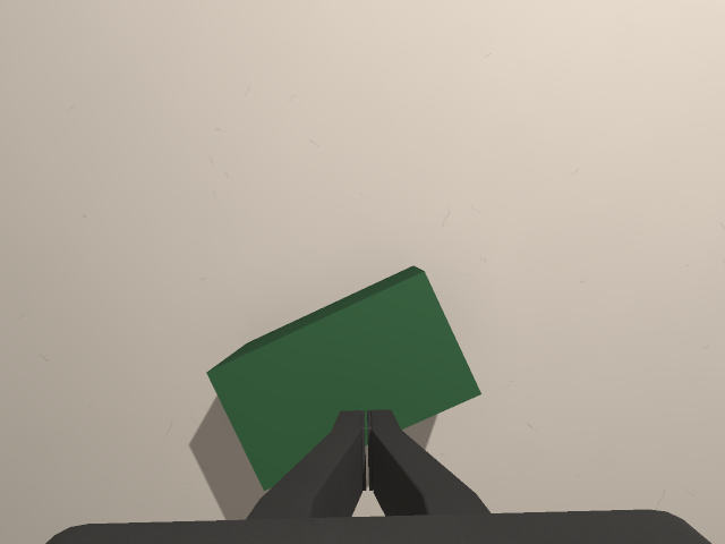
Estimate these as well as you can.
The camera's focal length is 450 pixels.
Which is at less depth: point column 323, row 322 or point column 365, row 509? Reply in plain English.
Should be point column 323, row 322.
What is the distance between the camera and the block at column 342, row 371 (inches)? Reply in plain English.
I'd say 7.3 inches.
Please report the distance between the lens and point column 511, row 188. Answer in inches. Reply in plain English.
About 9.3 inches from the camera.
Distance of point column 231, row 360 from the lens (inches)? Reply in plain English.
I'd estimate 7.3 inches.
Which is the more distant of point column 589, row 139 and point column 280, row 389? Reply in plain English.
My answer is point column 589, row 139.
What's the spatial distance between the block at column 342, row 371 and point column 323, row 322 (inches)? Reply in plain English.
0.8 inches
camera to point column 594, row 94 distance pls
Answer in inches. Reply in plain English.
I'd say 9.1 inches.
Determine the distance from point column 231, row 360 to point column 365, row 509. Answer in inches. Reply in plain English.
I'd say 4.9 inches.
